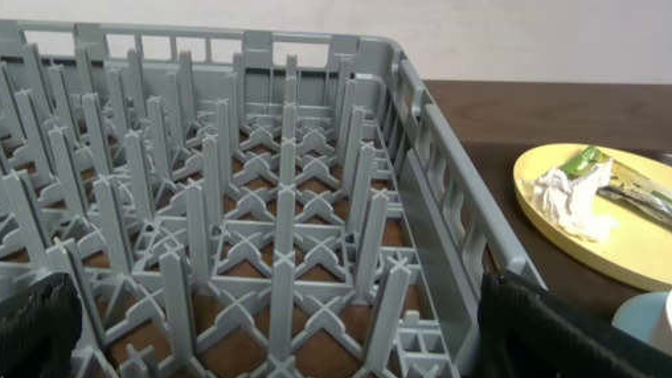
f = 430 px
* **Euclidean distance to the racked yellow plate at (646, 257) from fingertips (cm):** 37.3
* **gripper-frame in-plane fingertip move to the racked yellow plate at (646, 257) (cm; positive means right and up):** (28.6, -15.0)
